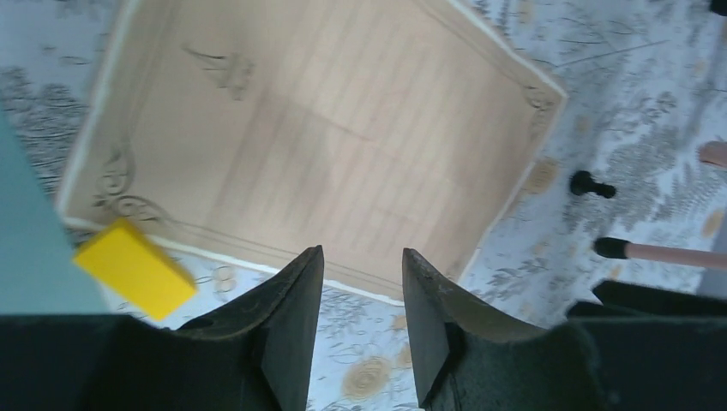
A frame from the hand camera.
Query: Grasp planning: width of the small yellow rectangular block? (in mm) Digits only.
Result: 27
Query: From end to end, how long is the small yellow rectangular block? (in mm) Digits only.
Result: 51
